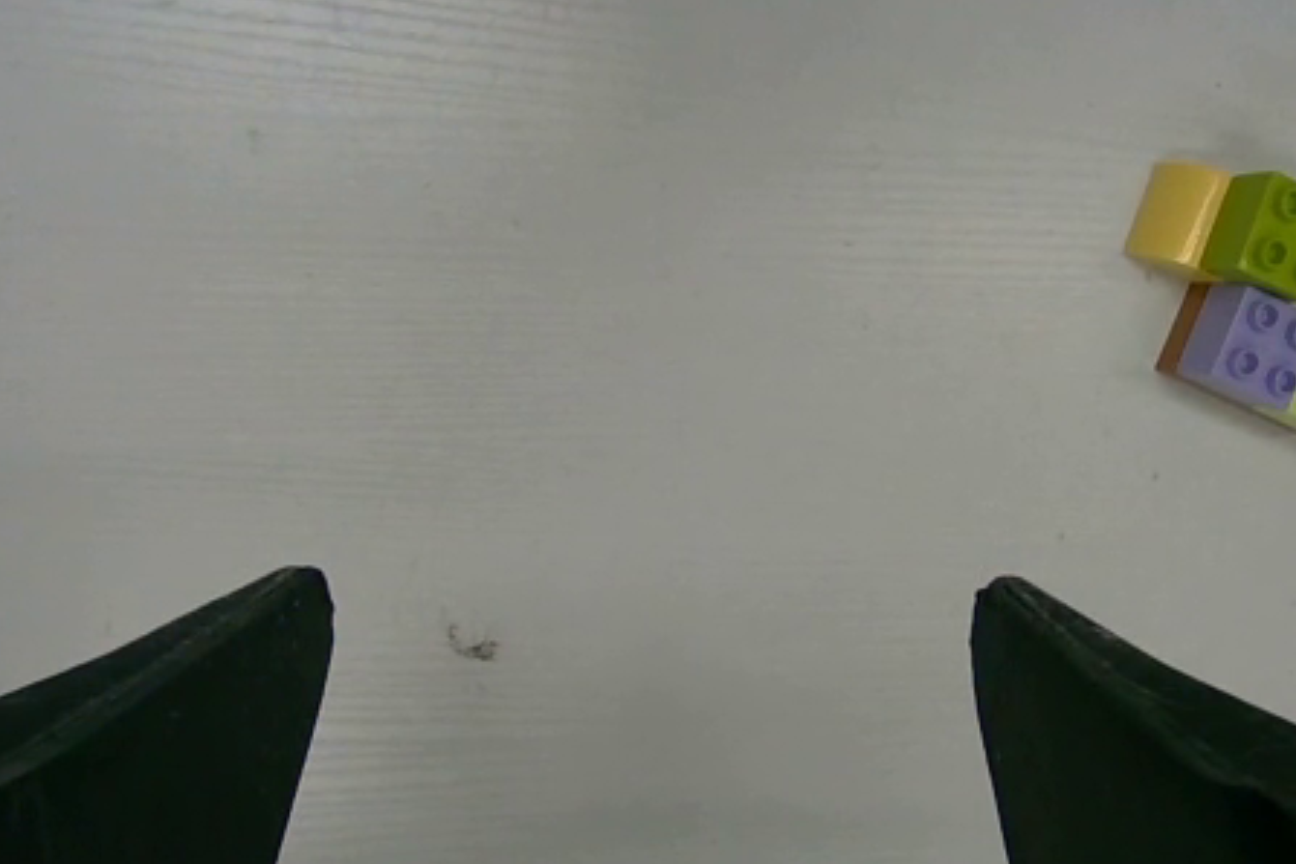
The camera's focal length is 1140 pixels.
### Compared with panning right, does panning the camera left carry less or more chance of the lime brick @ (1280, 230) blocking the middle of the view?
less

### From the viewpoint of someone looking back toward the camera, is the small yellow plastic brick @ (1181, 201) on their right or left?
left

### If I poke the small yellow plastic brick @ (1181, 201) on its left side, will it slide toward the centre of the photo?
no

